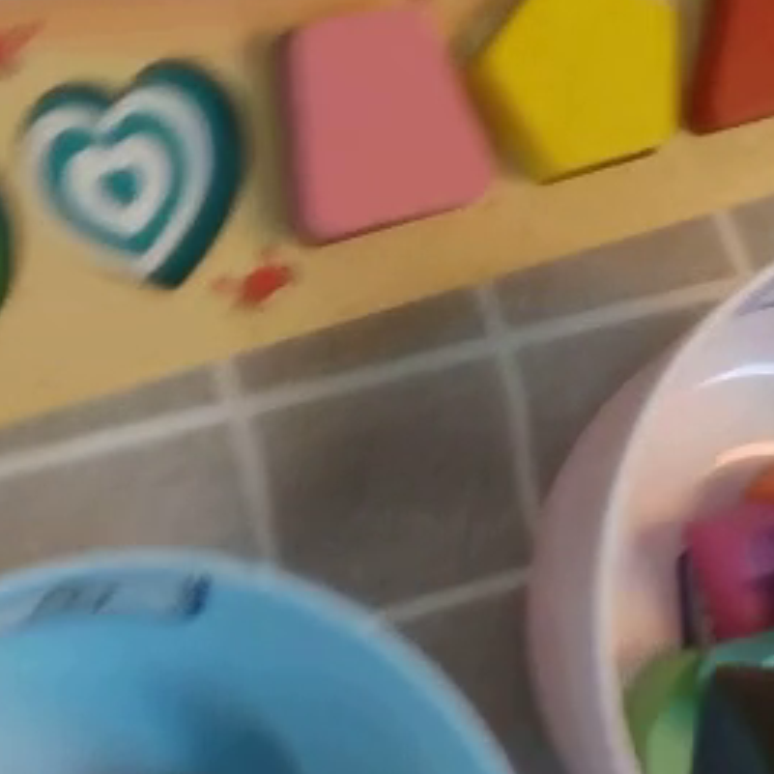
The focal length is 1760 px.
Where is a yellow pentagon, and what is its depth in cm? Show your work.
Pixel: (581, 65)
Edge pixels: (510, 15), (661, 147)
Apparent size = sqrt((661 - 510)^2 + (147 - 15)^2) = 201 px
Physical size: about 3.3 cm
Distance = focal length * physical size / apparent size = 1760 * 3.3 / 201 = 28.9 cm
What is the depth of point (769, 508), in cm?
29.2
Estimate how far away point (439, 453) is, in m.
0.289
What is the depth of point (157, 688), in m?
0.274
